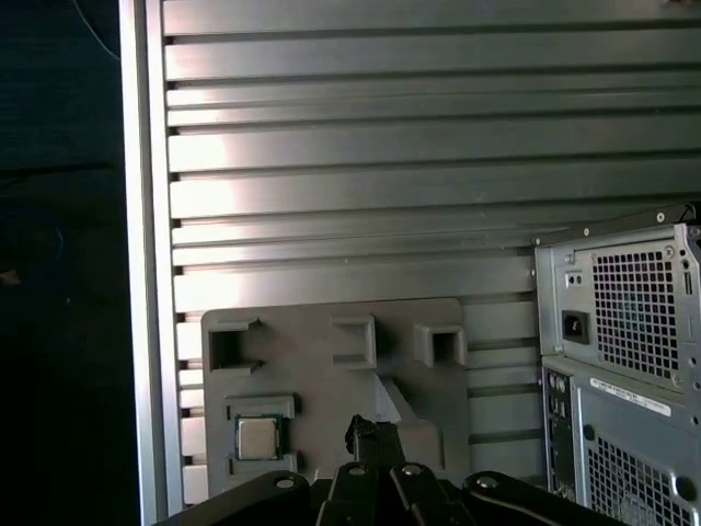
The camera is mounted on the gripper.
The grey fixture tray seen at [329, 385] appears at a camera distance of 36.1 cm.
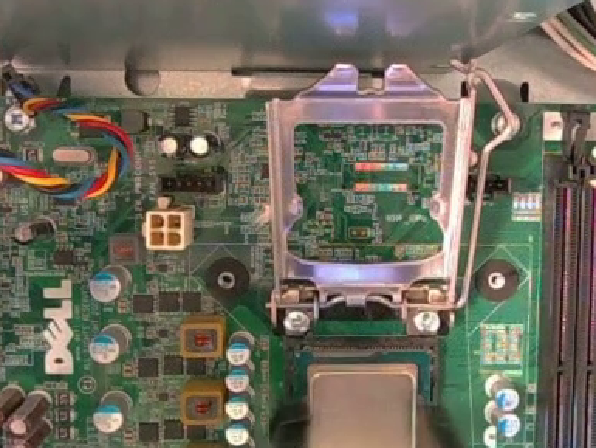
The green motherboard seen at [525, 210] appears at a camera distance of 17.1 cm.
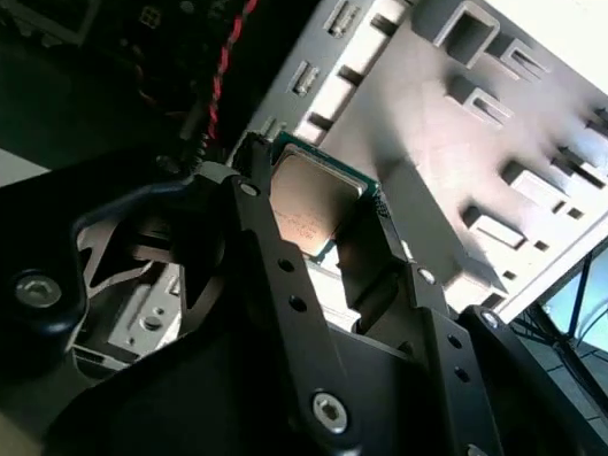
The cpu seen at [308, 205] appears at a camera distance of 15.0 cm.
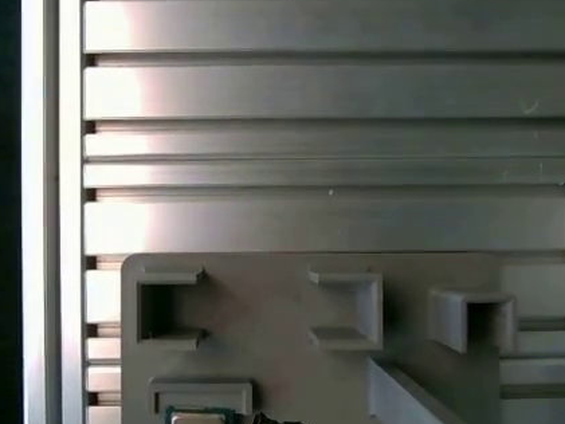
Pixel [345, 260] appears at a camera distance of 31.1 cm.
